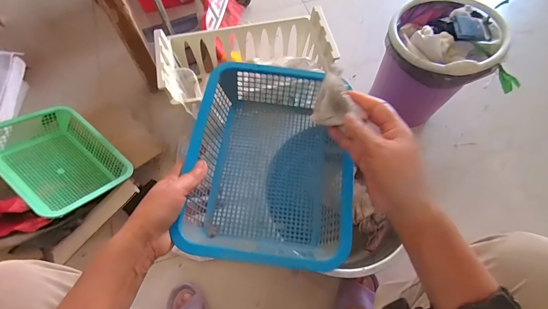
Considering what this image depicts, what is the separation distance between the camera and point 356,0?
1.17 metres

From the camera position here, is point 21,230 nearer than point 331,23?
Yes

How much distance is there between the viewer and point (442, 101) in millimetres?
815

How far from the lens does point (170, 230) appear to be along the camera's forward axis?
336mm

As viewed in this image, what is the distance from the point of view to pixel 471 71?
2.158ft

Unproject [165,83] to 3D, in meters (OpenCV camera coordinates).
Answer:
(-0.277, -0.182, 0.739)

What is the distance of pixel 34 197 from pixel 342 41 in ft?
3.69

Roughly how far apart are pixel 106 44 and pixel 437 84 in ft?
3.73

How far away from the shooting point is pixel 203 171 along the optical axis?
0.36m

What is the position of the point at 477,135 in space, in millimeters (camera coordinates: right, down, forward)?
(683, -63, 970)

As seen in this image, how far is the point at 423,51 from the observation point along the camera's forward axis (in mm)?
695

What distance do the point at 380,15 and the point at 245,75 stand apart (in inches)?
35.94

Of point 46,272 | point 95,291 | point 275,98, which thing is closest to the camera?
point 95,291

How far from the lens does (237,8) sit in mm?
1167

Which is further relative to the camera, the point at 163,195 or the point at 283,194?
the point at 283,194

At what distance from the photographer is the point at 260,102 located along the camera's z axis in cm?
49.7

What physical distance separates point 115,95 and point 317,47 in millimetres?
793

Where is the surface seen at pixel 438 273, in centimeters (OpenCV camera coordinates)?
(14.3, 10.3, 25.0)

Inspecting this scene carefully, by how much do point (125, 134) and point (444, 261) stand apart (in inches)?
30.14

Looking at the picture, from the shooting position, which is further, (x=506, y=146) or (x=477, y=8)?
(x=506, y=146)

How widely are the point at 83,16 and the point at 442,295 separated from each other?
1408 millimetres

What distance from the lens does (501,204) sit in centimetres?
87.6

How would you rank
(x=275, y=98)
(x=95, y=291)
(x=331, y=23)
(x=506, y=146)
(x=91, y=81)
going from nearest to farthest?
(x=95, y=291) → (x=275, y=98) → (x=506, y=146) → (x=91, y=81) → (x=331, y=23)
